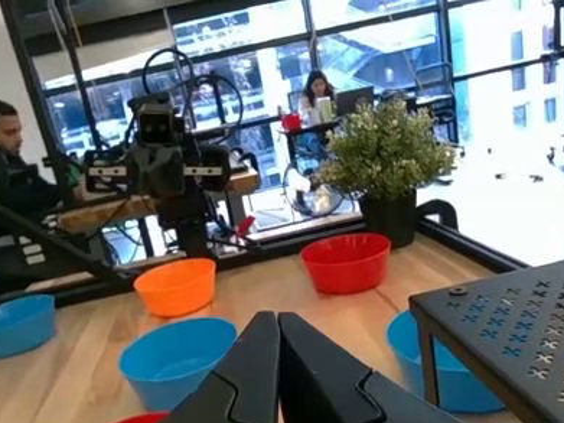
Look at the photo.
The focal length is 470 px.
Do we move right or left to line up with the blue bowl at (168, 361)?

left

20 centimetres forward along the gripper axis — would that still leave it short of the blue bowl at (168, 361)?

Yes

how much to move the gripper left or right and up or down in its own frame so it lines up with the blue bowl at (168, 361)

Left: 8.9 centimetres / down: 22.0 centimetres

